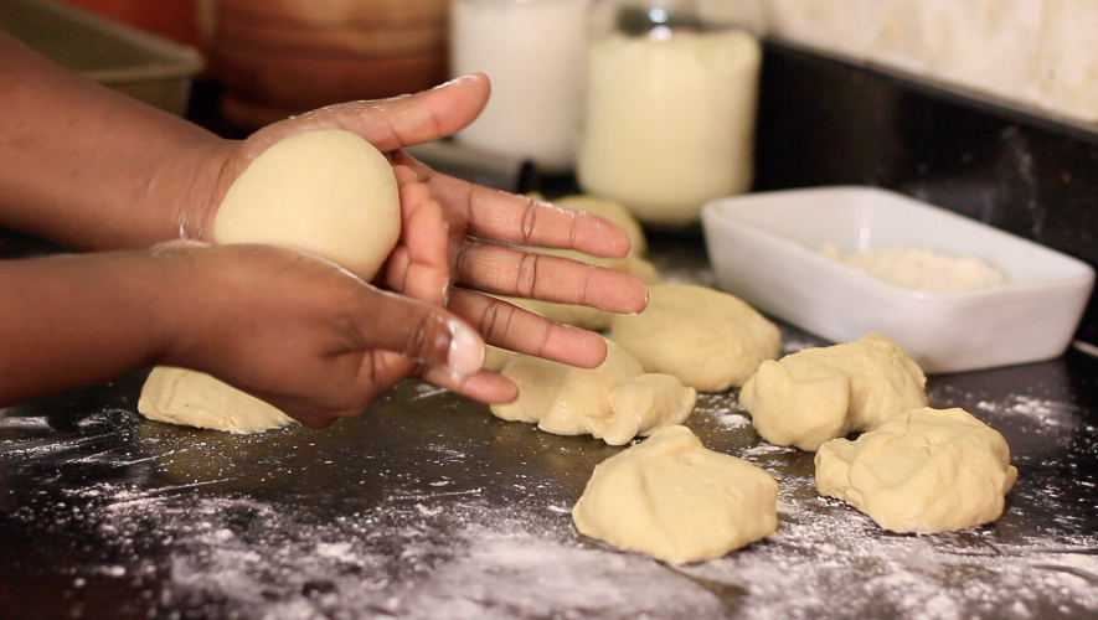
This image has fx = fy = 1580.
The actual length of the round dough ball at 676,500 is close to seven centimetres.
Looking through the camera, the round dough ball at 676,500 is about fifty-seven centimetres away.
